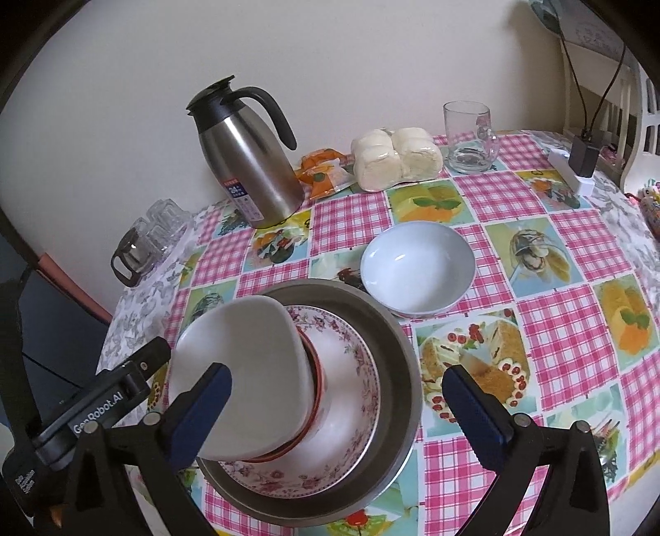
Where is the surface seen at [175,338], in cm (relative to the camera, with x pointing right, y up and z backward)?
(-26.8, -8.1, -36.4)

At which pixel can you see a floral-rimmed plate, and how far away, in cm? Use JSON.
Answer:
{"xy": [355, 371], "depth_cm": 20.7}

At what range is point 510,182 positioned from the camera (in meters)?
0.313

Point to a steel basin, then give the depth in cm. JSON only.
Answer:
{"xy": [406, 371], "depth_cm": 17.5}

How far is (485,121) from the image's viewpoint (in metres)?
0.268

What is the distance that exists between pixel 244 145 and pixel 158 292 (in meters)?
0.366

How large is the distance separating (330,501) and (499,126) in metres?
0.729

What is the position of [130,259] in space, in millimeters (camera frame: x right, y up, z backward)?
(-524, 79, -495)

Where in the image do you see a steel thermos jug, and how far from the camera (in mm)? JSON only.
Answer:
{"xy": [248, 165], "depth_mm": 344}

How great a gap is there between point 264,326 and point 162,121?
2.029 feet

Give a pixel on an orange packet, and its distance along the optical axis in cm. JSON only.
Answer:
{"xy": [326, 169], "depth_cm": 40.5}

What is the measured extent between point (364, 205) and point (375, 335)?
0.241m

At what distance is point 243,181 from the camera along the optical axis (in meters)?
0.356

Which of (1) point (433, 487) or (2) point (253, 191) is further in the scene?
(2) point (253, 191)

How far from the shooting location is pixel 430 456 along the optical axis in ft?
0.584

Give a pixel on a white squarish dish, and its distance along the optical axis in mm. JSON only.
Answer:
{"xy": [248, 342], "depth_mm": 160}

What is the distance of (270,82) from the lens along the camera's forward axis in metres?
0.375

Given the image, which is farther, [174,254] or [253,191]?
[174,254]

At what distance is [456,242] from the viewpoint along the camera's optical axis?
0.776 feet

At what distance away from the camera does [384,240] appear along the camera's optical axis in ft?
0.872

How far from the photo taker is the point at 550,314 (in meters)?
0.200

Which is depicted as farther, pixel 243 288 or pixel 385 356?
pixel 243 288

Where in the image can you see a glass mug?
(470, 136)
